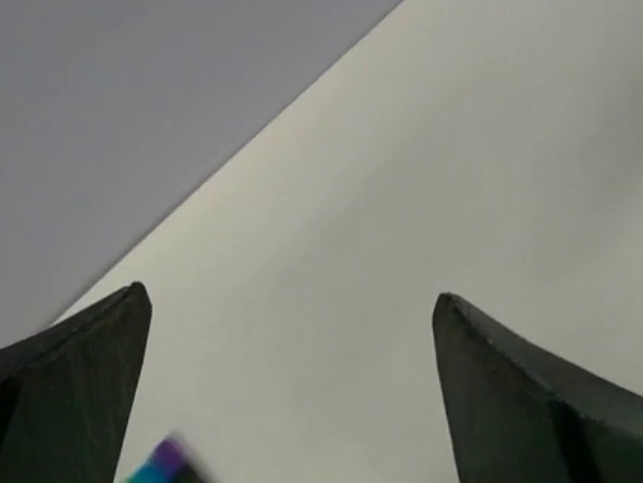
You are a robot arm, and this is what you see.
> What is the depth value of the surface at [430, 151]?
0.671 metres
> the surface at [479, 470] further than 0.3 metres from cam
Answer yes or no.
no
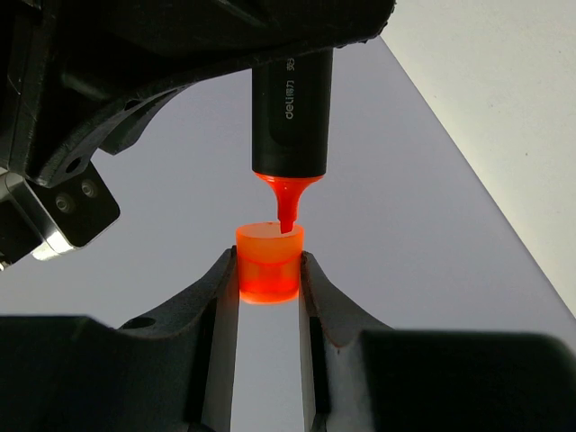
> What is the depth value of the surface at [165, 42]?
0.103 metres
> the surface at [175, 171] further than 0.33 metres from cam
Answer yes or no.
yes
